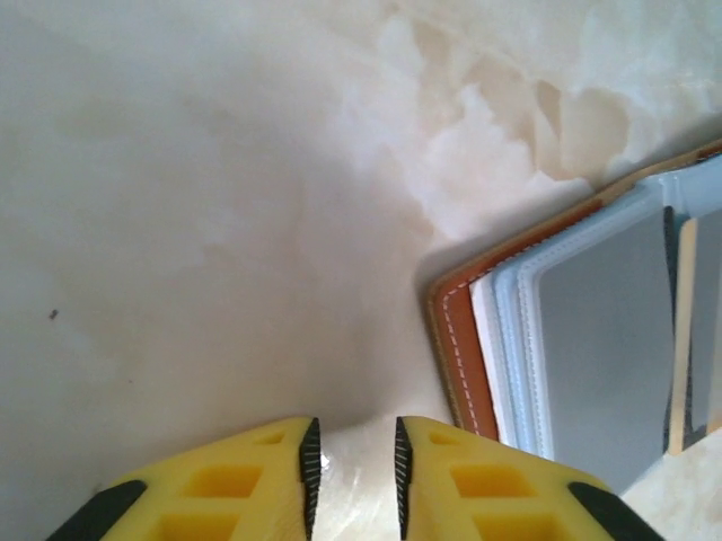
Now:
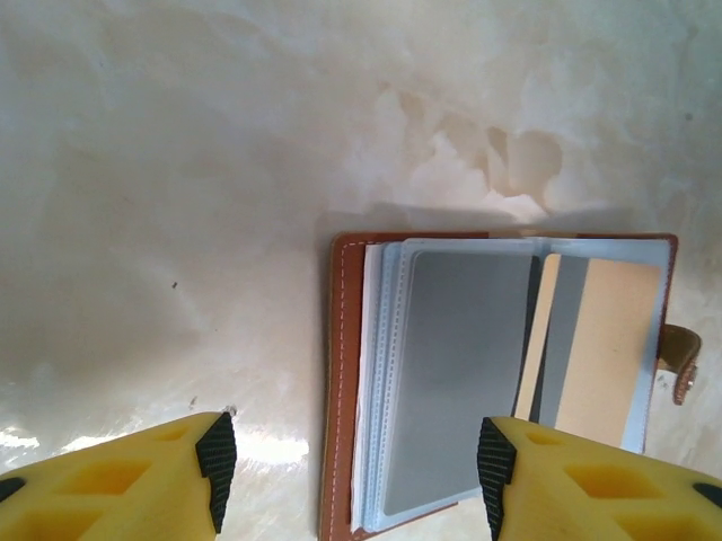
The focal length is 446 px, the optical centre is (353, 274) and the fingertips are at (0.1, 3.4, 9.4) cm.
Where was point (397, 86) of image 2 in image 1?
[411, 10]
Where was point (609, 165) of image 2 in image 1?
[683, 140]
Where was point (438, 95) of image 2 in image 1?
[469, 28]
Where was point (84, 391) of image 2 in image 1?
out of view
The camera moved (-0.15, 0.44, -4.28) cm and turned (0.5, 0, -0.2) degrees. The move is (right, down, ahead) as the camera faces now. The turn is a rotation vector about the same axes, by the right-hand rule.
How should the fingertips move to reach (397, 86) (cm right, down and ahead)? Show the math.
In image 1: (411, 10)
Lens distortion: small
With the camera's turn undone = (411, 10) rotated by (-0.5, 0, 0.2) degrees = (412, 15)
Shift in y = 15 - 86 = -71 px
Pixels from centre = 15 - 274 = -259 px
Depth = (focal length · move down - pixels from centre · move ahead) / shift = (446 · 0.44 - (-259) · (-4.28)) / (-71) = (196.24 - 1108.52) / (-71) = -912.28 / (-71) = 12.8 cm
Right of the camera = (x - centre x) · depth / focal length = (397 - 353) · 12.8 / 446 = 1.3 cm
Down from the camera = (y - centre y) · depth / focal length = (86 - 274) · 12.8 / 446 = -5.4 cm
From the fingertips = (right, down, depth) - fingertips = (1.3, -5.4, 12.8) - (0.1, 3.4, 9.4) = (1.2, -8.8, 3.4) cm
Between the fingers? no
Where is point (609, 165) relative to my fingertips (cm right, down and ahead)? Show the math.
In image 1: (683, 140)
Lens distortion: small
With the camera's turn undone = (683, 140) rotated by (-0.5, 0, 0.2) degrees = (683, 145)
Shift in x = 683 - 609 = 74 px
Pixels from centre = 683 - 353 = 330 px
Depth = (focal length · move right - pixels from centre · move ahead) / shift = (446 · (-0.15) - 330 · (-4.28)) / 74 = (-66.9 - (-1412.4)) / 74 = 1345.5 / 74 = 18.2 cm
Right of the camera = (x - centre x) · depth / focal length = (609 - 353) · 18.2 / 446 = 10.4 cm
Down from the camera = (y - centre y) · depth / focal length = (165 - 274) · 18.2 / 446 = -4.4 cm
From the fingertips = (right, down, depth) - fingertips = (10.4, -4.4, 18.2) - (0.1, 3.4, 9.4) = (10.3, -7.8, 8.8) cm
Between the fingers? no
